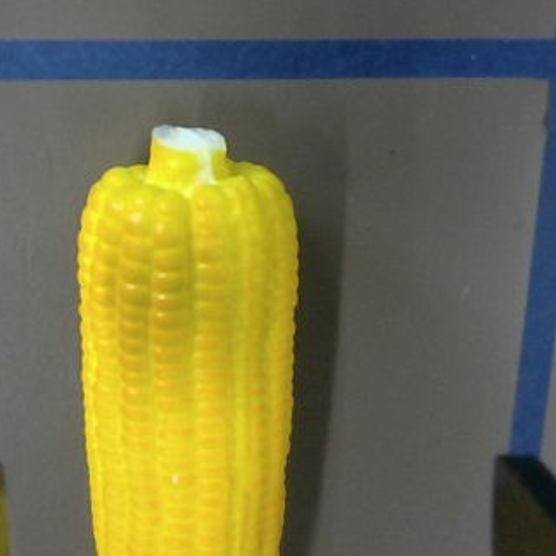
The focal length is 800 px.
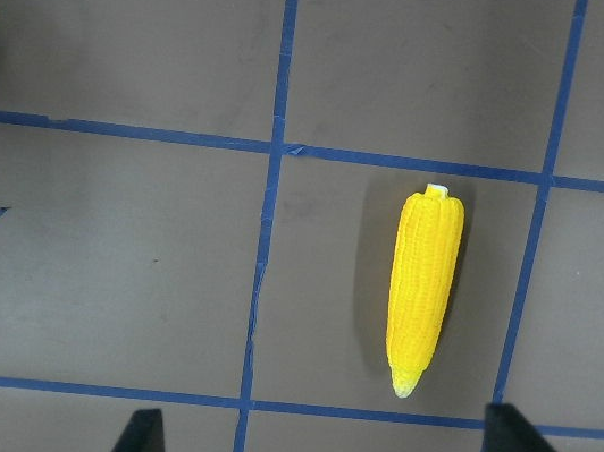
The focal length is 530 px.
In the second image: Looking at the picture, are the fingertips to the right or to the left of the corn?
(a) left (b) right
(a) left
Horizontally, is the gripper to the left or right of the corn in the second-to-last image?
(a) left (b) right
(b) right
